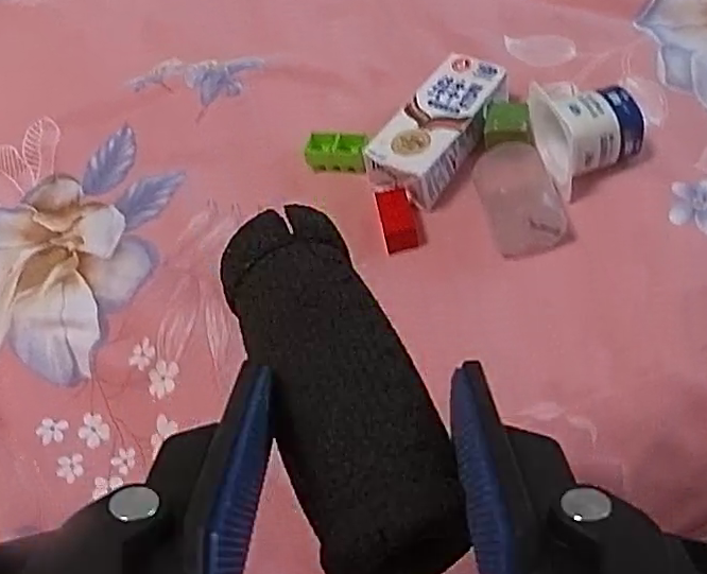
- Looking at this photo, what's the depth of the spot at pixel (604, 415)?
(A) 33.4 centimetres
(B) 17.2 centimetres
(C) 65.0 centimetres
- A
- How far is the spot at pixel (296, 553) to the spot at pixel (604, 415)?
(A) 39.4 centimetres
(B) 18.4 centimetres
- B
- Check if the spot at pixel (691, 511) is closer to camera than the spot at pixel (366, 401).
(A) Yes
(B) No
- B
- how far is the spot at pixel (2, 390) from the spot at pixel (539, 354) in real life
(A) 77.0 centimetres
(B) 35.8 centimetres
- B
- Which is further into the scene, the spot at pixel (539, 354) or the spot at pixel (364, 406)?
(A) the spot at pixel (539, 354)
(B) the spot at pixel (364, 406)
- A
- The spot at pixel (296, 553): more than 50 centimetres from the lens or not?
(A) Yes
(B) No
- B
